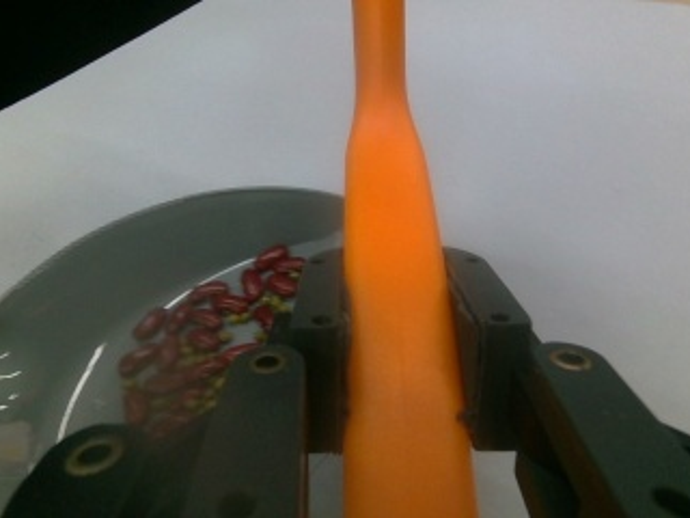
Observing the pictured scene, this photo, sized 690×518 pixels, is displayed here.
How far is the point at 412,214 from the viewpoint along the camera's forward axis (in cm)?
12.3

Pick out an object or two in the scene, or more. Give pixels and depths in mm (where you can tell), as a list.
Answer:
- pan (87, 292): 188 mm
- spatula (393, 162)

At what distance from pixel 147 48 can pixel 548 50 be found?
31.9 centimetres

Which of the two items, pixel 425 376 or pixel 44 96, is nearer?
pixel 425 376

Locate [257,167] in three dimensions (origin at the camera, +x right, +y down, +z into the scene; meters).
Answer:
(-0.048, -0.051, 0.260)

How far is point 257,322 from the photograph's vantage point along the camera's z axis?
7.36 inches

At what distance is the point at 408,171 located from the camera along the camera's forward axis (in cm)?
14.2

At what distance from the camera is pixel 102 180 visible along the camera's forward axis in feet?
0.911

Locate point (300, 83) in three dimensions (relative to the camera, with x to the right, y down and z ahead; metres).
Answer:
(-0.029, -0.118, 0.313)

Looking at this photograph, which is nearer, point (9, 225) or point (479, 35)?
point (9, 225)

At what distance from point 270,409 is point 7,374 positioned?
16.1 cm

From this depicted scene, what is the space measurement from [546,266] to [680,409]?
6.5 cm

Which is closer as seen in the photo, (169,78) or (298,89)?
(298,89)

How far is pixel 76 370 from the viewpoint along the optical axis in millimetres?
180

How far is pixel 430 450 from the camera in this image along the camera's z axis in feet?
0.252

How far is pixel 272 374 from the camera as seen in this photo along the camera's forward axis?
0.069m

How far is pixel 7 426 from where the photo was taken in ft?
0.542

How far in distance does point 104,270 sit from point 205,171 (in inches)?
3.69
